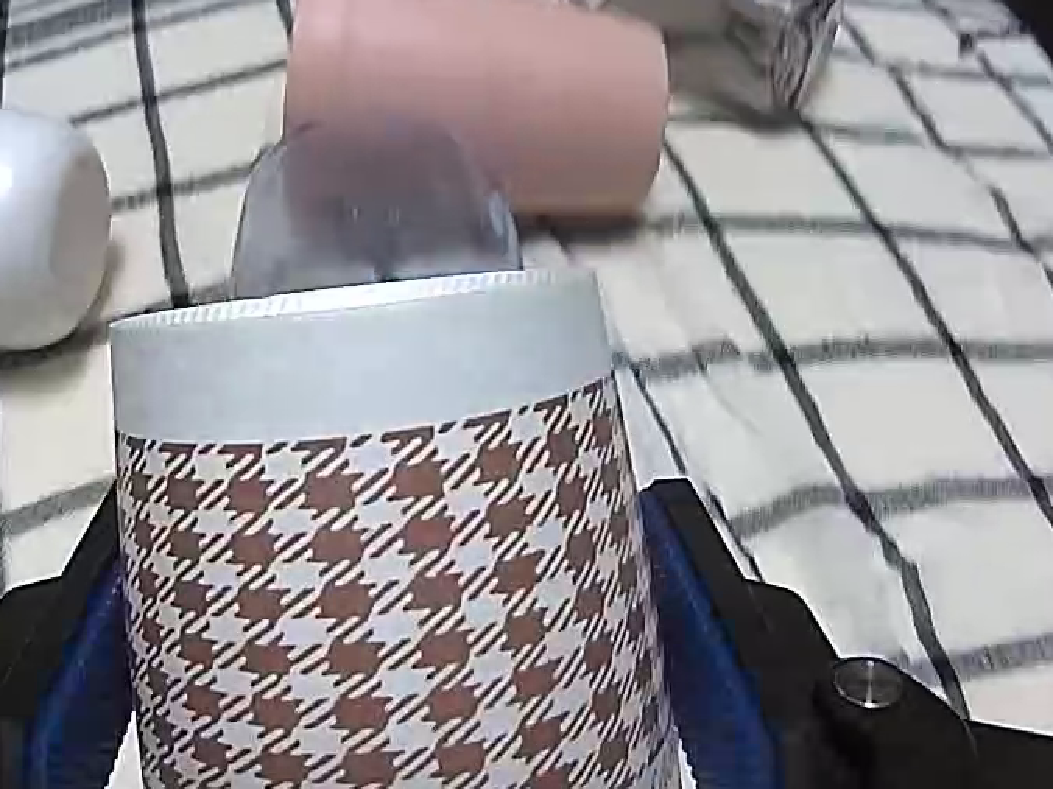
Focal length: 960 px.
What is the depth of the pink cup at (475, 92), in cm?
26.6
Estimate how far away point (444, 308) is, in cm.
8.0
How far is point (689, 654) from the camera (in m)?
0.088
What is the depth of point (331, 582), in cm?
7.4
